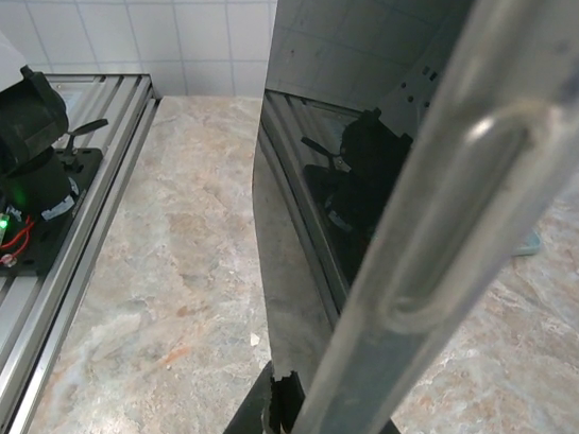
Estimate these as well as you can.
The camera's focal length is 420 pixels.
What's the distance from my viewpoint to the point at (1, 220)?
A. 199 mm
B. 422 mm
B
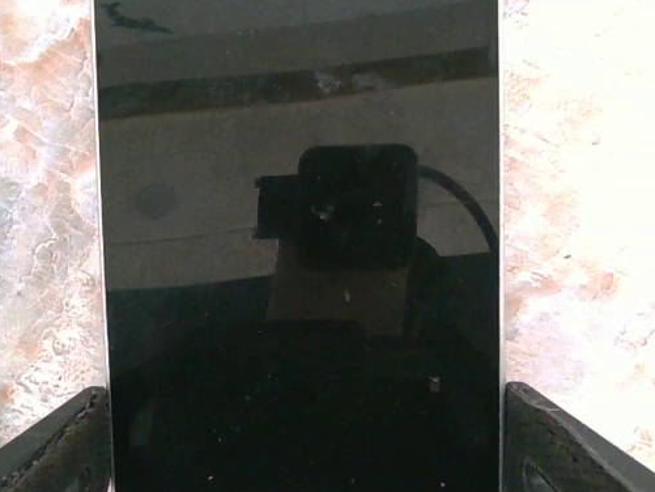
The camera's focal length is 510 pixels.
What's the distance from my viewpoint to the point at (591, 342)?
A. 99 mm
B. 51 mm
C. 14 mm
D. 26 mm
A
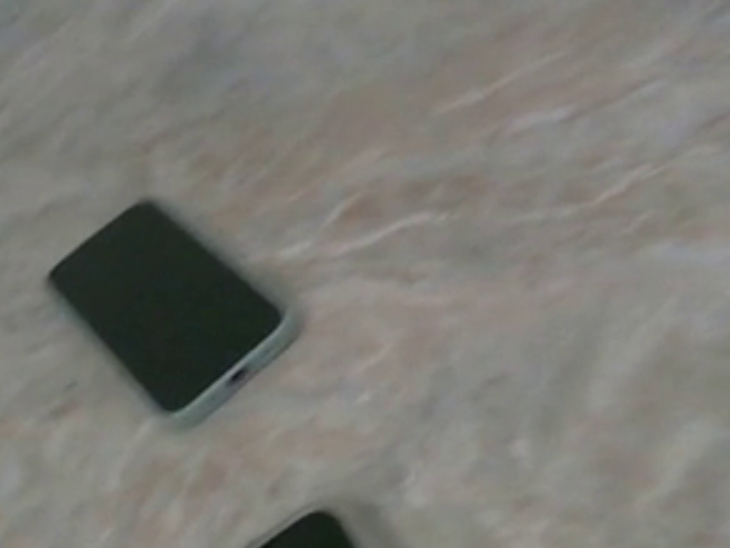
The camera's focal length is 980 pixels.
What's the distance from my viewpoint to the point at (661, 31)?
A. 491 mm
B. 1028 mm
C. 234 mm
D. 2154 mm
A
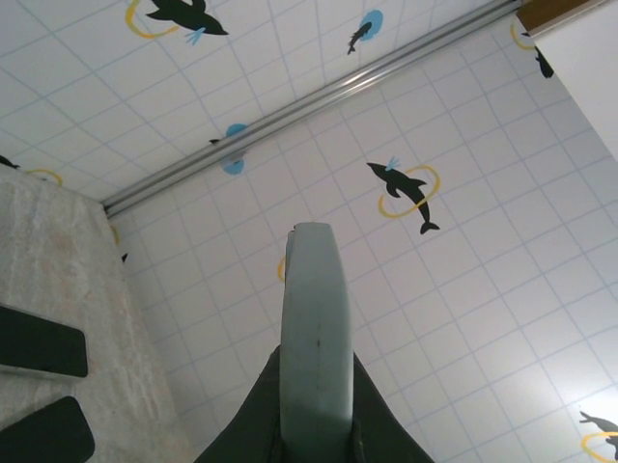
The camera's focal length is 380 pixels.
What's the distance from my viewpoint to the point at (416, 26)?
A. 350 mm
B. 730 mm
B
